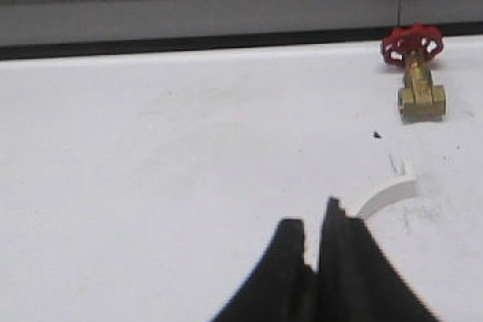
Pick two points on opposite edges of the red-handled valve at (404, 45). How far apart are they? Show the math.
True size ~ 4.9 cm
Opposite edges: (381, 49), (442, 39)
Apparent size = sqrt((442 - 381)**2 + (49 - 39)**2) = 62 px
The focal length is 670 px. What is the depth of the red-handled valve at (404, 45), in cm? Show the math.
Depth = focal length * true size / apparent size = 670 * 4.9 / 62 = 53.0 cm
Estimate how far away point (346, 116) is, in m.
0.527
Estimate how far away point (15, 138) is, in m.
0.514
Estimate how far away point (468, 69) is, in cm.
56.2
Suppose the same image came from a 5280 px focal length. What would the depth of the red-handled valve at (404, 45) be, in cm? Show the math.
Depth = focal length * true size / apparent size = 5280 * 4.9 / 62 = 417.3 cm
